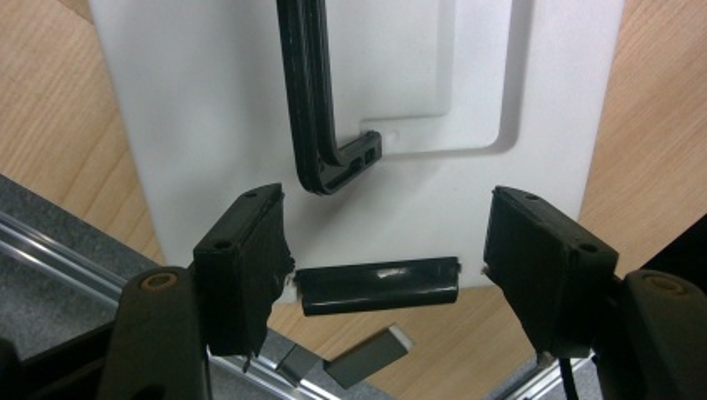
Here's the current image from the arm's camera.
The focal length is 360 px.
Prompt: If someone said the black latch clip is nearer the camera than the black handle, would they be wrong or right?
Response: wrong

Prompt: To focus on the black latch clip instead of the black handle, should a photographer set the lens nearer or farther?
Response: farther

